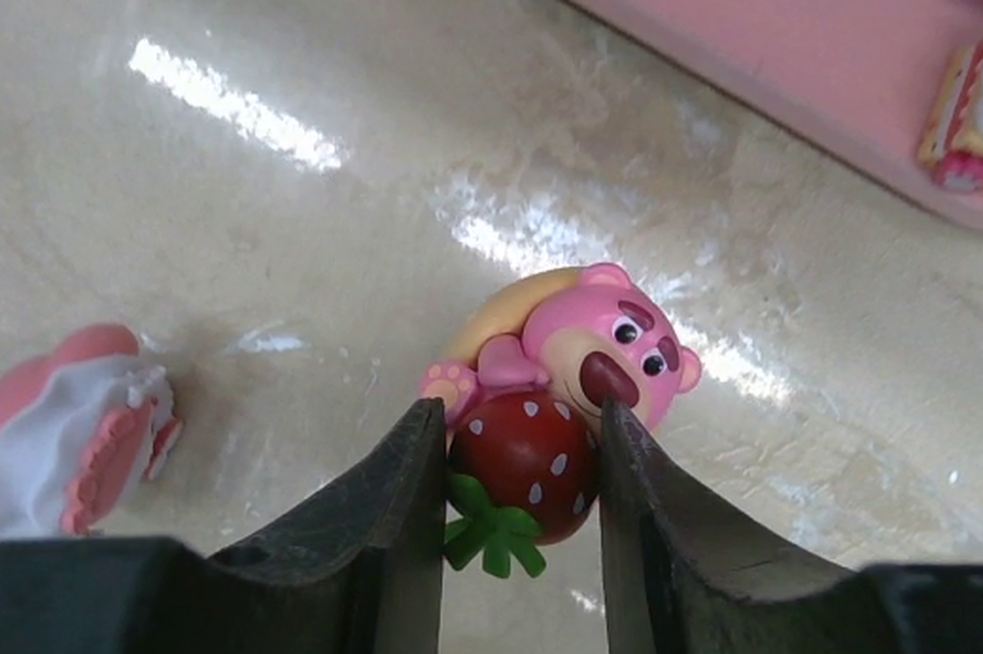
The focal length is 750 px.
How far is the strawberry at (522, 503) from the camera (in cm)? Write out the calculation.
True size ≈ 3.0 cm
Edges: (521, 562), (525, 394)
Size in the image = sqrt((525 - 521)^2 + (562 - 394)^2) = 168 px
Depth = focal length * true size / size in the image = 750 * 3.0 / 168 = 13.4 cm
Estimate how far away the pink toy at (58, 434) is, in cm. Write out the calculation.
True size ≈ 3.9 cm
Edges: (6, 372), (116, 504)
Size in the image = sqrt((116 - 6)^2 + (504 - 372)^2) = 172 px
Depth = focal length * true size / size in the image = 750 * 3.9 / 172 = 17.0 cm
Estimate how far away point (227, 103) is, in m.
0.220
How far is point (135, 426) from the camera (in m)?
0.174
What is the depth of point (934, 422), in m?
0.249
